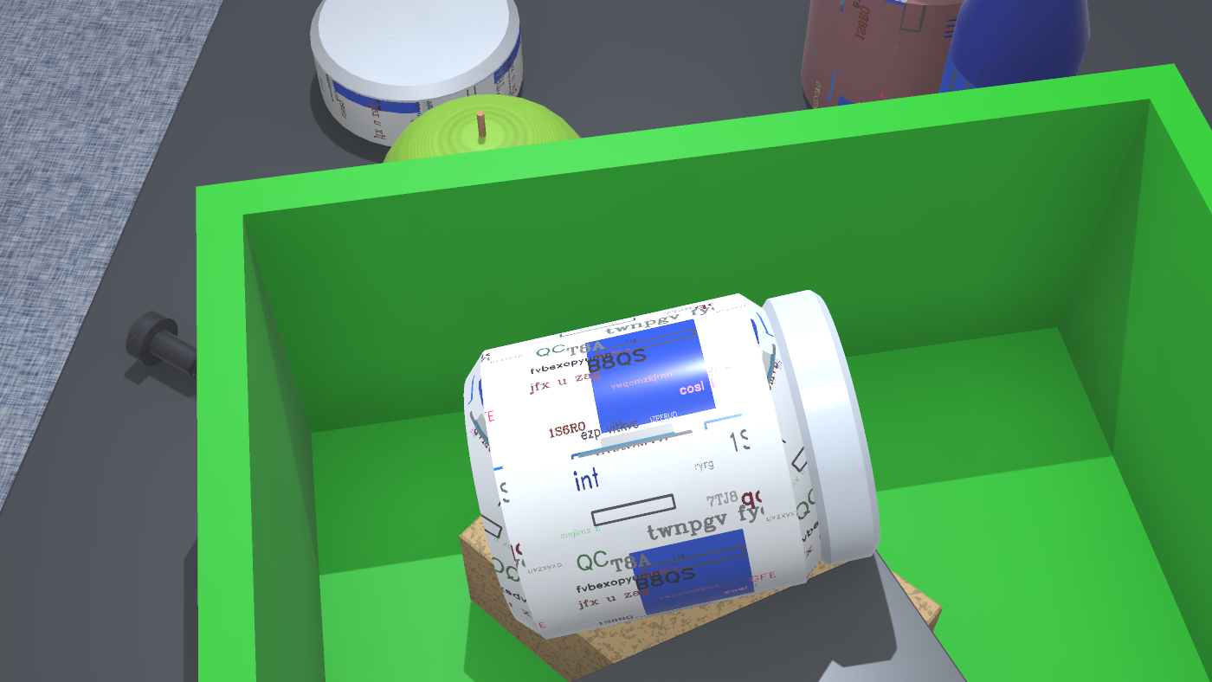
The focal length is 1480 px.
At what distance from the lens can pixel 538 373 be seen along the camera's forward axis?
0.365 metres

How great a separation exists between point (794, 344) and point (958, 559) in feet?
0.536

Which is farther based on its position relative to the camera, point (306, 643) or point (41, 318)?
point (41, 318)

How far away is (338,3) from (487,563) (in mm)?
270

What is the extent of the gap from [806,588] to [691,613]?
2.16 inches

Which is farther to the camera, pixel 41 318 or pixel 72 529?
pixel 41 318

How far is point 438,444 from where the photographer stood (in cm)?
51.7

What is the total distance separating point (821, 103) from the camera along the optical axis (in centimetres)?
60.0

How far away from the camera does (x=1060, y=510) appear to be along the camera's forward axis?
0.500 meters

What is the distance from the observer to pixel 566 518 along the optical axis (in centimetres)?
35.1

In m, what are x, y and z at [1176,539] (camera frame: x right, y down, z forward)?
(0.182, 0.063, 0.473)

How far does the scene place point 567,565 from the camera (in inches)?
13.96

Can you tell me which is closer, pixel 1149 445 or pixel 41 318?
pixel 1149 445

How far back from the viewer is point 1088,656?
46.9 centimetres

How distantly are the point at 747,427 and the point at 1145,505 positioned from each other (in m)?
0.207

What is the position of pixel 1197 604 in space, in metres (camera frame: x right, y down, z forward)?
(0.186, 0.083, 0.465)

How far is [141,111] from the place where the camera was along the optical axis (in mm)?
1697
